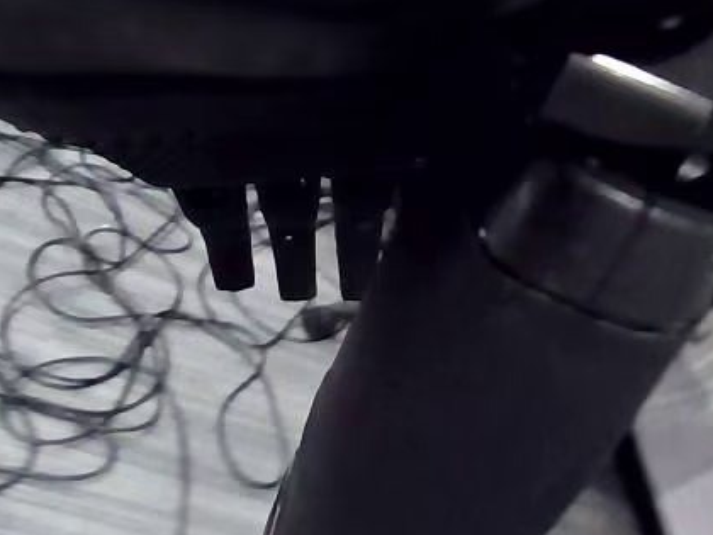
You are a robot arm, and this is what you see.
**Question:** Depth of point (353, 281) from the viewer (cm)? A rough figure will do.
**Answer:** Somewhere near 11 centimeters.

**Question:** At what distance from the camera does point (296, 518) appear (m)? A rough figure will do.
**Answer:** It's roughly 0.09 meters from the lens.

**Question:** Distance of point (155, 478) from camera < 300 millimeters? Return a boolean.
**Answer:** false

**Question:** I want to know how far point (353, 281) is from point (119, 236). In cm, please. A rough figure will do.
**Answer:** That's roughly 90 centimeters.

